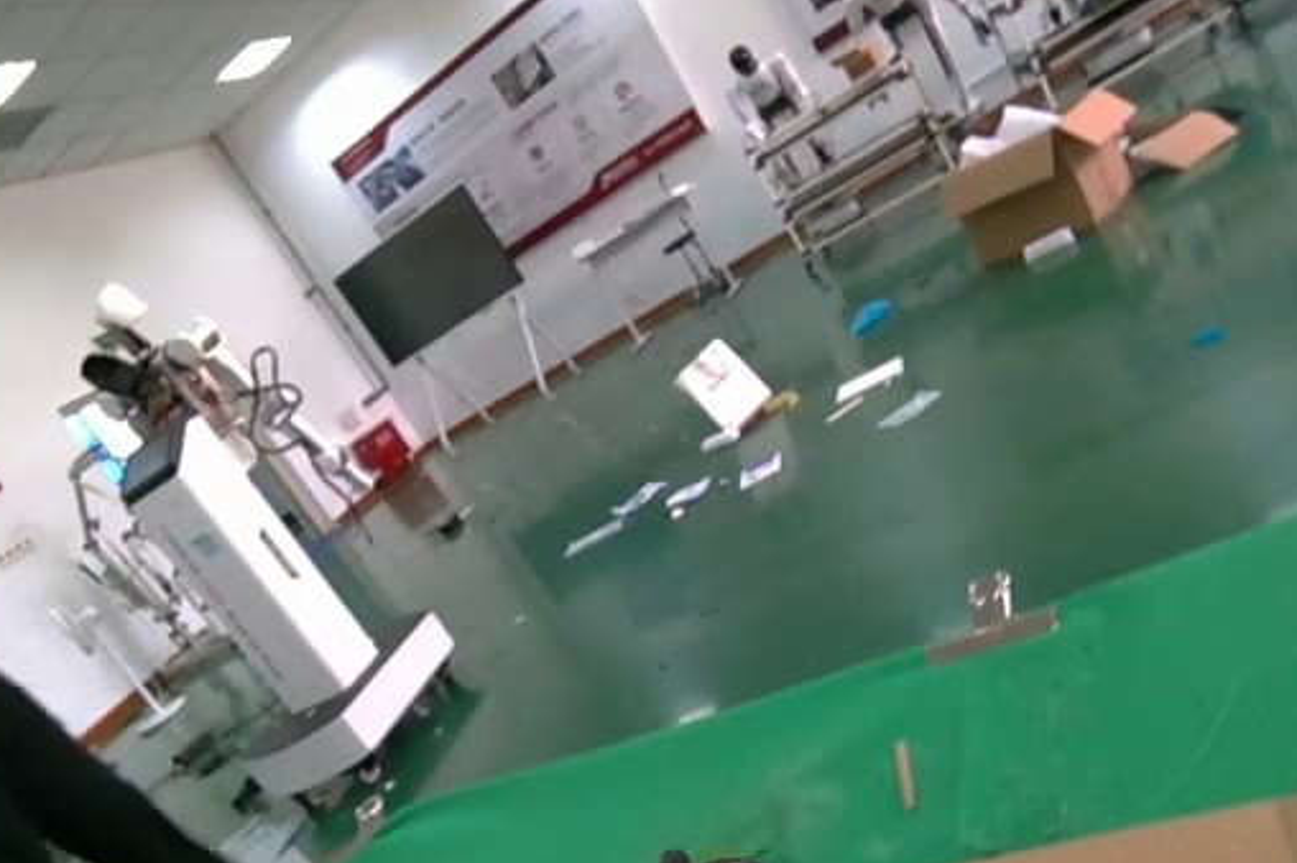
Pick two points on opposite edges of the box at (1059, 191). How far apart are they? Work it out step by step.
Physical span ≈ 39.2 cm
Edge pixels: (1029, 138), (1080, 229)
Span in the image = √((1080 − 1029)² + (229 − 138)²) = 104 px
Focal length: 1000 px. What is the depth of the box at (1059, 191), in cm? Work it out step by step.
Distance = focal length × physical span / span in the image = 1000 × 39.2 / 104 = 376.9 cm
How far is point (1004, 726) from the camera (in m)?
0.498
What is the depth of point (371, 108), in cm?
734.1
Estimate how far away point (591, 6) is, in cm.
676.5
